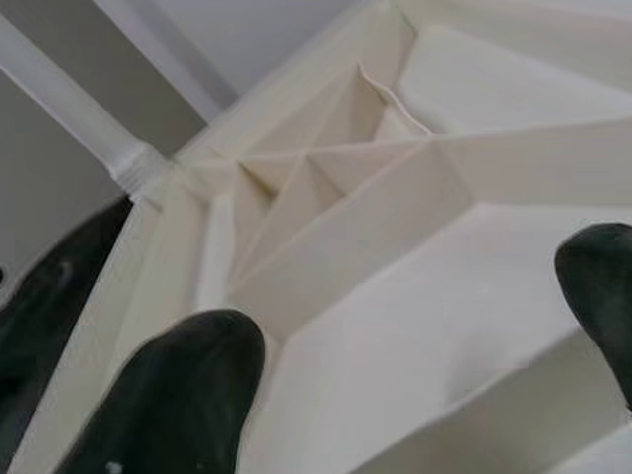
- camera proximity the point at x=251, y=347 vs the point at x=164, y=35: The point at x=251, y=347
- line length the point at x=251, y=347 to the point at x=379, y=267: 0.117 metres
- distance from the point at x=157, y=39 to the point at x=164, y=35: 0.011 metres
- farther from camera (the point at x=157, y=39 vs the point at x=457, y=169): The point at x=157, y=39
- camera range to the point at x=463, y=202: 0.196 metres
